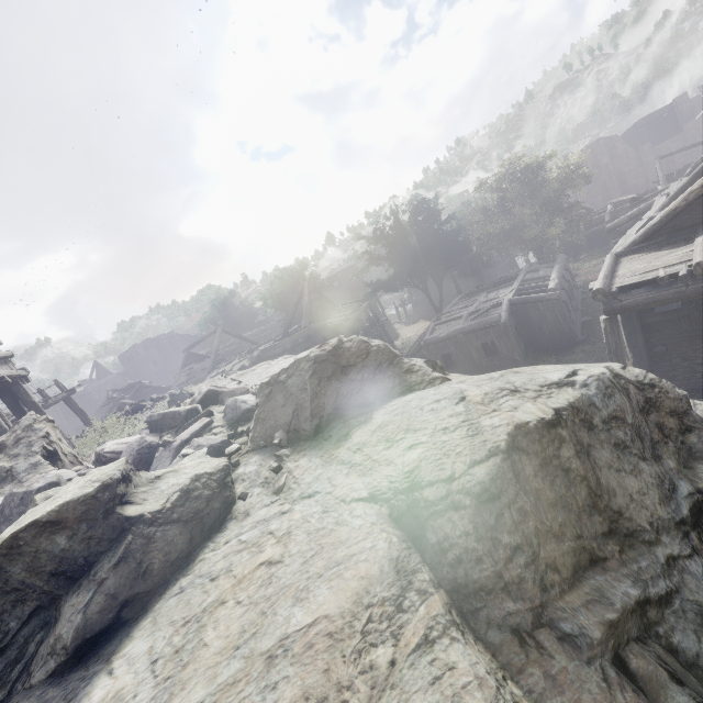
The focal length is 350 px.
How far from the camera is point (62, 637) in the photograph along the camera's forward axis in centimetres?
154

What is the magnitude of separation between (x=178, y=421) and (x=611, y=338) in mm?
11713

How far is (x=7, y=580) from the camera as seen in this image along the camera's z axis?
176 centimetres

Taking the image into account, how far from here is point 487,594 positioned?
142 centimetres

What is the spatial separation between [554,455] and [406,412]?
0.91m

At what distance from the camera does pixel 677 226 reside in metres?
10.3

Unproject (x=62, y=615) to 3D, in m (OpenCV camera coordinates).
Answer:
(-1.39, 1.26, 1.68)

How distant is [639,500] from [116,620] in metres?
2.67

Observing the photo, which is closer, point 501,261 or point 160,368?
point 501,261

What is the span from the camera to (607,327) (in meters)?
10.5

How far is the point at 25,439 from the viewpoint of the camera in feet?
18.6

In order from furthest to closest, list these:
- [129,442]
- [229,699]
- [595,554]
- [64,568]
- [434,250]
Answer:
1. [434,250]
2. [129,442]
3. [64,568]
4. [595,554]
5. [229,699]

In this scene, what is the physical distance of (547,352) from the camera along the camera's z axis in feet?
60.5

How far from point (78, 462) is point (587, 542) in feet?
24.9

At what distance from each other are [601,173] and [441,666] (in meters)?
76.5

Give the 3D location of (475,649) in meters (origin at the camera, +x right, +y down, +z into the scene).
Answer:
(0.41, 1.00, 1.18)

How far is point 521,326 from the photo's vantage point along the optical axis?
19.1m

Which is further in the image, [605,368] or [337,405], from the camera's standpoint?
[337,405]

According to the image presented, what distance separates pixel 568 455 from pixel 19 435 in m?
7.68

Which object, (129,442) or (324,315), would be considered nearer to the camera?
(129,442)

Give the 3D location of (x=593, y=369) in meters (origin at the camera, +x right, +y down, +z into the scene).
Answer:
(1.58, 0.12, 2.29)

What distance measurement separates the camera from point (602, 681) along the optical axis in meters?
1.23

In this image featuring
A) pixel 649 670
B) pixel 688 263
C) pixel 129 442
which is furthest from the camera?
pixel 688 263
